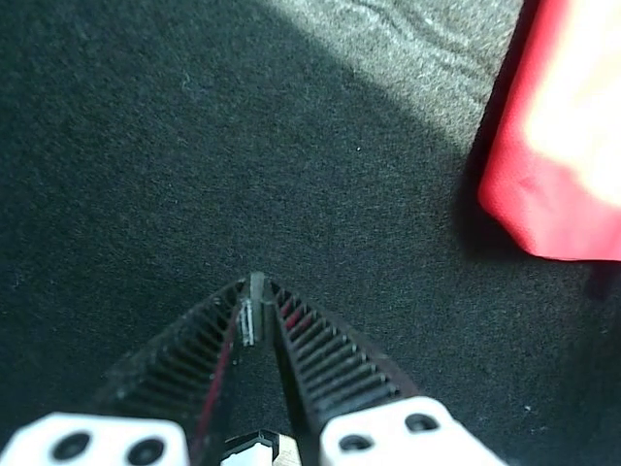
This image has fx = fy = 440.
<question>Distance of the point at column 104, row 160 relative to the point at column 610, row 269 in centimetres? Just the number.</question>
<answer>23.3</answer>
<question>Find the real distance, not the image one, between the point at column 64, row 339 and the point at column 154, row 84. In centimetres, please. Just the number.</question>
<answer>12.9</answer>
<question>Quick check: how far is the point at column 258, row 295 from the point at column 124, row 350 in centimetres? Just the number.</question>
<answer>12.3</answer>
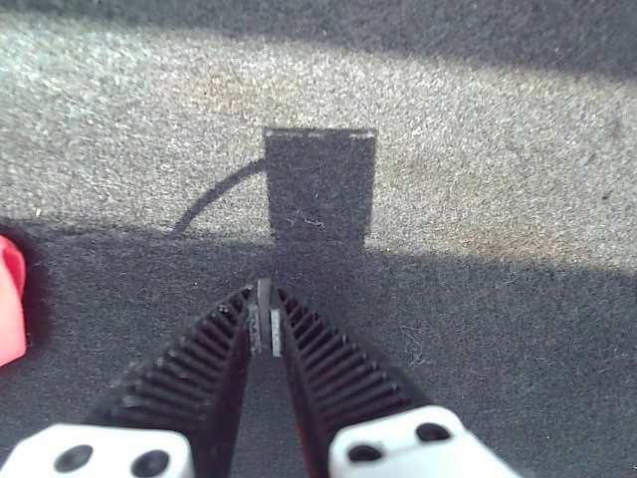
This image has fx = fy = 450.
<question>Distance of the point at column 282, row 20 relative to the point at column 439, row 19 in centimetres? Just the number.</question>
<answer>4.8</answer>
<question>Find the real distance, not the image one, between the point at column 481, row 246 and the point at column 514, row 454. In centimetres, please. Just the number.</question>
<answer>14.8</answer>
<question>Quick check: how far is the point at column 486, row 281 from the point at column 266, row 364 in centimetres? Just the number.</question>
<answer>10.2</answer>
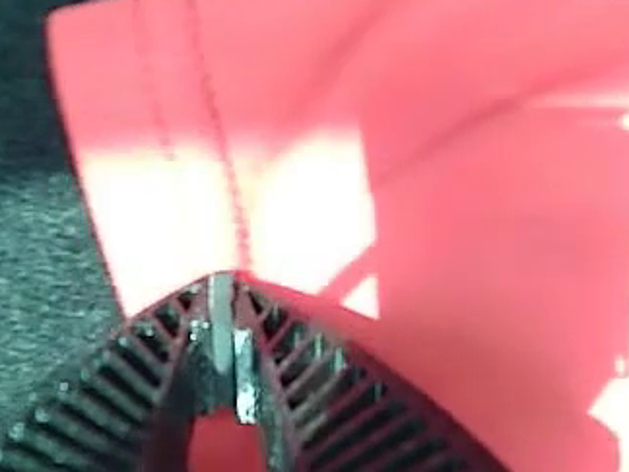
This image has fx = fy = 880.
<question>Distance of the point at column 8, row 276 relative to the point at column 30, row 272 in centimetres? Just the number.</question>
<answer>0.4</answer>
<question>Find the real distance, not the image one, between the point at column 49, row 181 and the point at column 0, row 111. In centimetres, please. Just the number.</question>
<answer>1.2</answer>
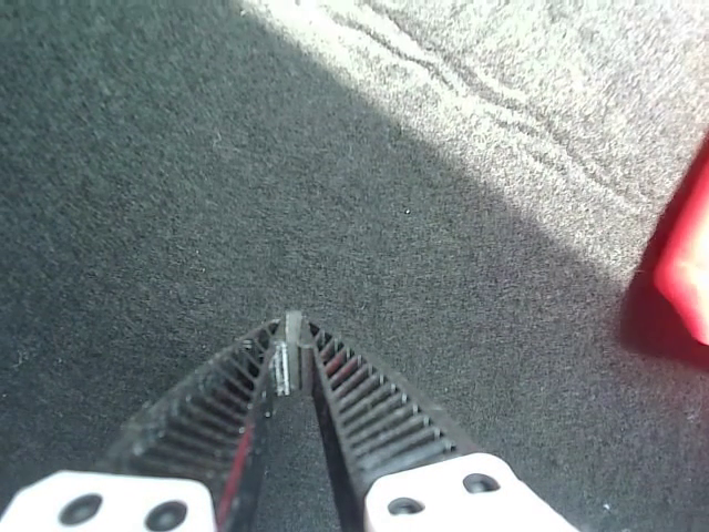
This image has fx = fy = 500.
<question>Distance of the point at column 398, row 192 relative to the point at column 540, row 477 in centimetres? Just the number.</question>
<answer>14.2</answer>
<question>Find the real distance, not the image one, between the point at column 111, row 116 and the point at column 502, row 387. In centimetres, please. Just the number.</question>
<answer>18.6</answer>
